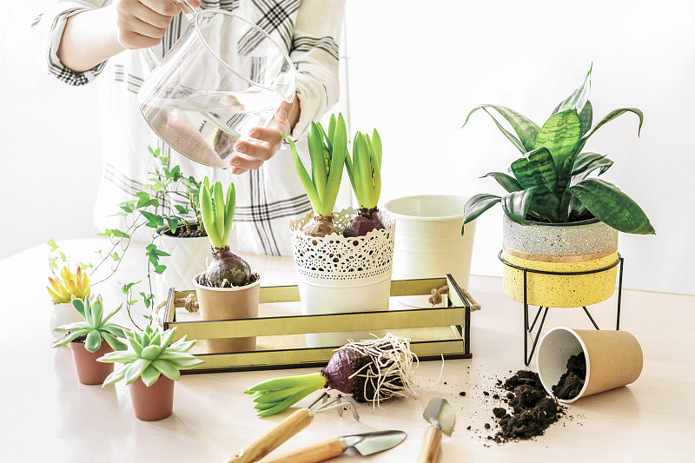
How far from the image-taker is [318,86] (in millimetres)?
1234

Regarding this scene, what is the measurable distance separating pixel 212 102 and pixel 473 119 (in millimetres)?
1440

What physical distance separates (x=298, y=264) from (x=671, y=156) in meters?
1.42

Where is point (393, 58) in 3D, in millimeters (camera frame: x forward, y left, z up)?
(2072, -158, 588)

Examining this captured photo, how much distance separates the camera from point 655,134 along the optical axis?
5.91 feet

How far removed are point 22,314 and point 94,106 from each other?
135 cm

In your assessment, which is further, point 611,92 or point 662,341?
point 611,92

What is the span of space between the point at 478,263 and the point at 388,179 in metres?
0.43

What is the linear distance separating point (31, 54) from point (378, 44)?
1147 mm

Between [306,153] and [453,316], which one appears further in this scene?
[306,153]

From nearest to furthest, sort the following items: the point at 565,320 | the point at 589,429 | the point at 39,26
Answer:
1. the point at 589,429
2. the point at 565,320
3. the point at 39,26

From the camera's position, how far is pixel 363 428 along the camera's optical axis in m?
0.69

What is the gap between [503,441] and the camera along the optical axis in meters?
0.66

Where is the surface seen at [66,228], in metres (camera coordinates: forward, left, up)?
(2.19, 1.01, 0.01)

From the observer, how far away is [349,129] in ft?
7.46

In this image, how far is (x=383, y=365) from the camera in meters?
0.71

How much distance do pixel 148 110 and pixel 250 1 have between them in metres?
0.70

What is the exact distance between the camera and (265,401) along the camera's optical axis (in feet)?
2.31

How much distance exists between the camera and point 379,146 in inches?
33.4

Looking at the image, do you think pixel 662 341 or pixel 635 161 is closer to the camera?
pixel 662 341

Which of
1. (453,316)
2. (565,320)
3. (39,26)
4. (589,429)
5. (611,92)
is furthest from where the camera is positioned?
(611,92)

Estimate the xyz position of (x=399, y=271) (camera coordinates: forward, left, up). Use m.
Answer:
(1.01, -0.09, -0.07)

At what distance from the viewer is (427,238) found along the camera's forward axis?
96cm
